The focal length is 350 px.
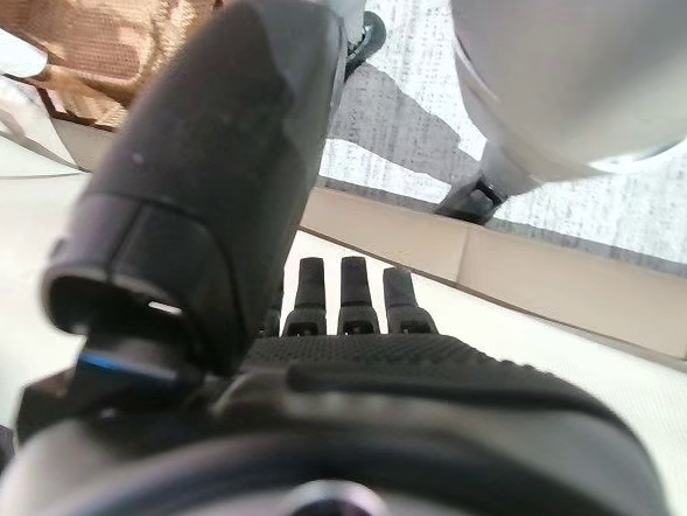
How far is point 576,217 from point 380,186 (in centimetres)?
30.3

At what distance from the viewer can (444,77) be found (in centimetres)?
58.7

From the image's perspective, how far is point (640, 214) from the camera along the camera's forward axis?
0.577m

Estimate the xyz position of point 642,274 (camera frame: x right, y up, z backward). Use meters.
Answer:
(0.338, -0.019, -0.436)

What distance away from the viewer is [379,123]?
0.606 m

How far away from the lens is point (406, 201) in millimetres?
614

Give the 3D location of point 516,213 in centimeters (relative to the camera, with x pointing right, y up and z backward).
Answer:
(27.4, 7.3, -59.4)

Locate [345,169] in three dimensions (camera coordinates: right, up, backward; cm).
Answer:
(0.3, 15.7, -62.0)

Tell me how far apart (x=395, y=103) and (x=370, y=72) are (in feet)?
0.226

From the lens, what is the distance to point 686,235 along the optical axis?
0.574 m

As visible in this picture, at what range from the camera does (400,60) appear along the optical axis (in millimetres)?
593

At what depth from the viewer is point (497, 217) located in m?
0.597

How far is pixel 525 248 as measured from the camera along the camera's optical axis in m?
0.438

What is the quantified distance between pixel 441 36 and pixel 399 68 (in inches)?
3.10

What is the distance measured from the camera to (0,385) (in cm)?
26.2

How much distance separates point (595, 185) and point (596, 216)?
48mm
